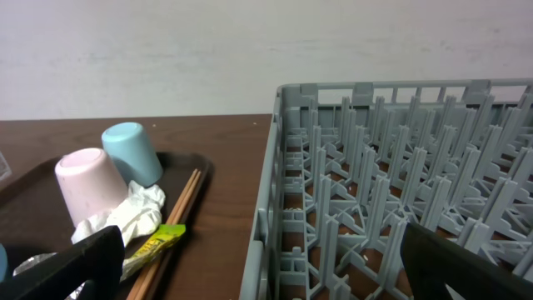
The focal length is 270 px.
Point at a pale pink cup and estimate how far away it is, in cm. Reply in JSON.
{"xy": [93, 187], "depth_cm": 30.9}
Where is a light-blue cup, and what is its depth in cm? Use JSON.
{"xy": [128, 147], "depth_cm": 37.0}
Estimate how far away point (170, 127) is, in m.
0.582
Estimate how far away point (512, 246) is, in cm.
26.3
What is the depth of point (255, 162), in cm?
44.7
